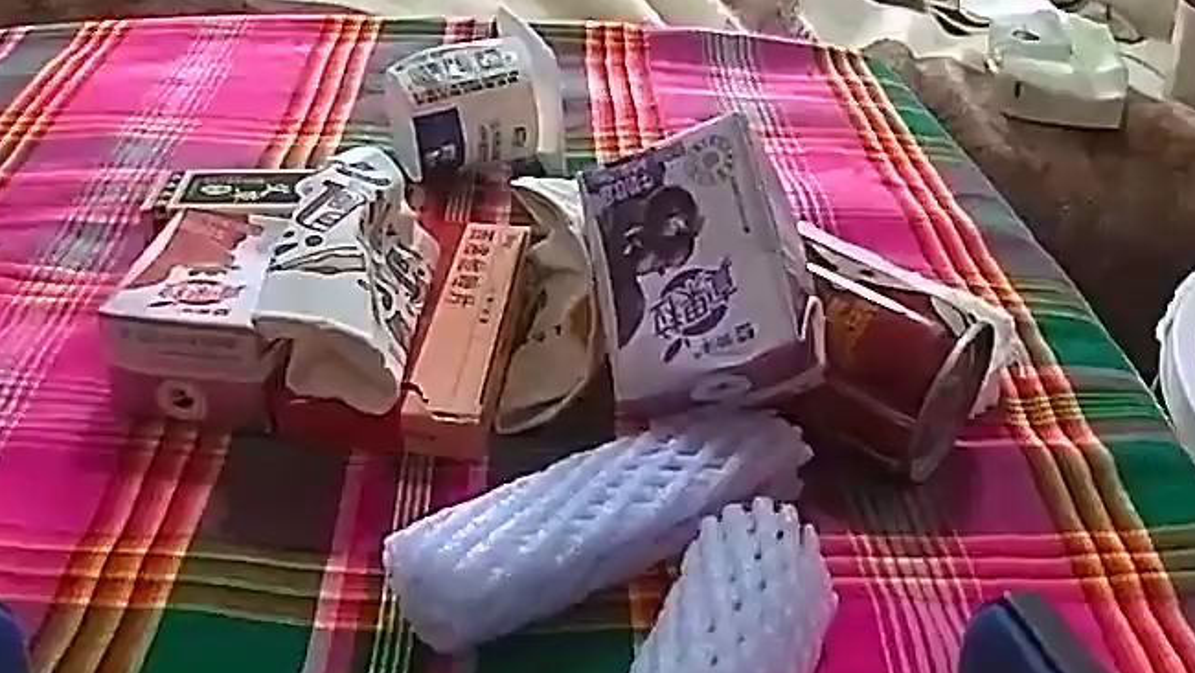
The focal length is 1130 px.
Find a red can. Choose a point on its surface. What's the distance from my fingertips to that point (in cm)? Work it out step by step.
Where the fingertips would meet: at (498, 570), depth ≈ 13.1 cm
Red can: at (909, 366), depth ≈ 28.9 cm
Forward = object depth - fingertip depth = 28.9 - 13.1 = 15.8 cm
Right of the fingertips ≈ 11.0 cm
Down from the fingertips ≈ -1.0 cm
Total distance = sqrt(forward^2 + right^2 + down^2) = sqrt(15.8^2 + 11.0^2 + (-1.0)^2) = 19.3 cm
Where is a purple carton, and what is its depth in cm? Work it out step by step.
Pixel: (688, 265)
Edges: (681, 134), (722, 405)
Apparent size = sqrt((722 - 681)^2 + (405 - 134)^2) = 274 px
Physical size ≈ 7.4 cm
Depth = focal length * physical size / apparent size = 1130 * 7.4 / 274 = 30.5 cm
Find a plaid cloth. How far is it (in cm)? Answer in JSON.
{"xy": [182, 569], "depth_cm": 27.1}
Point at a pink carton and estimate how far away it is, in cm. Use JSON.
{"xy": [192, 320], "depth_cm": 30.3}
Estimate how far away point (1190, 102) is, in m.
0.791
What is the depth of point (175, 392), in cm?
31.5
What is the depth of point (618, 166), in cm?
31.2
